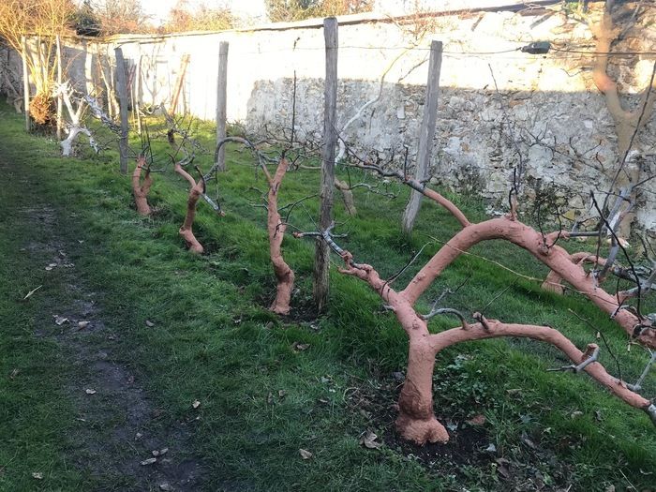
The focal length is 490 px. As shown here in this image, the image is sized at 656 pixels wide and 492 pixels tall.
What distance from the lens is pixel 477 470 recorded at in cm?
274

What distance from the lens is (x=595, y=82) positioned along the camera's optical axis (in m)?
6.80

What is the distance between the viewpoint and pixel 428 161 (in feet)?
20.4

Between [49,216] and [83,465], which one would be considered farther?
[49,216]

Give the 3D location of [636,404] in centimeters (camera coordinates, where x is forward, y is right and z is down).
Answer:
(223, 140, 72)

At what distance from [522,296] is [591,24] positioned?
4.27m

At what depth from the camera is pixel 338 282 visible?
4.61m

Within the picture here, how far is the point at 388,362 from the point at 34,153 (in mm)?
9047

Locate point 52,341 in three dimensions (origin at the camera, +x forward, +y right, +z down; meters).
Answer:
(3.83, -2.13, 0.74)

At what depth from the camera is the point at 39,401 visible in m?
3.17

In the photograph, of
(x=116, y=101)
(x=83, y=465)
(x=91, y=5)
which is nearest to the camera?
(x=83, y=465)

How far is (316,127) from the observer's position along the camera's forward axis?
11.5m

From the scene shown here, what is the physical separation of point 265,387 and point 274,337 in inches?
22.4

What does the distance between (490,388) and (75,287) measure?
3.80m

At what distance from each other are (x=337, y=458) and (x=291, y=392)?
646mm

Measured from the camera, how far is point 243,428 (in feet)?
9.98

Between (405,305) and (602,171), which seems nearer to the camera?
(405,305)

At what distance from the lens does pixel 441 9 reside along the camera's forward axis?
8719 millimetres

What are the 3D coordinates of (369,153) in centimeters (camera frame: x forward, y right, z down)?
(1016, 86, -191)

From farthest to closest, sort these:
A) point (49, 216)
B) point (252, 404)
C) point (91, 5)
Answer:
point (91, 5) → point (49, 216) → point (252, 404)

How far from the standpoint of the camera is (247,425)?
3053 millimetres

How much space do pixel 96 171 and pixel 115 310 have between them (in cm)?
491

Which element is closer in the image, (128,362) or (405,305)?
(405,305)
